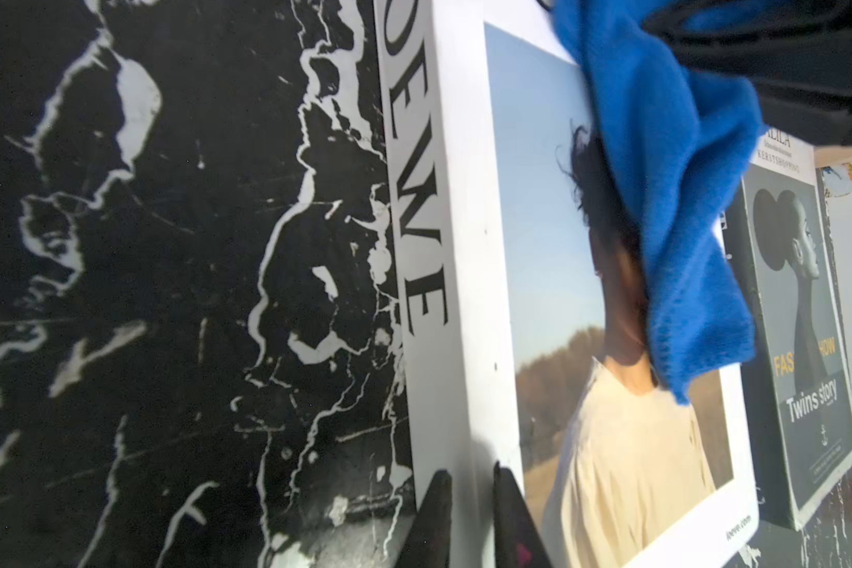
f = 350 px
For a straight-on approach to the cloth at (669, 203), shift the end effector 73 mm to the right and 57 mm up.
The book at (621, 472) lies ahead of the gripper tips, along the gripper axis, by 26 mm.
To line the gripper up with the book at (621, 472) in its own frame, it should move 55 mm to the right and 28 mm down.
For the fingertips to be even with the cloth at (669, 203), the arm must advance 68 mm.
